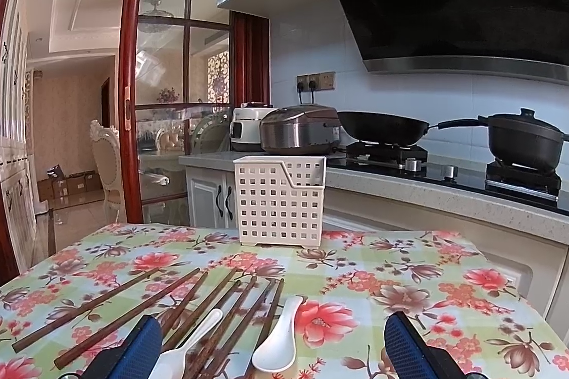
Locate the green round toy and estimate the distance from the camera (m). I can't spot any green round toy.
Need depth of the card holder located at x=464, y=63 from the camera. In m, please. No card holder in view, so I can't say.
To pick up the cream perforated utensil holder located at x=278, y=201, how wide is it across (m)? approximately 0.141 m
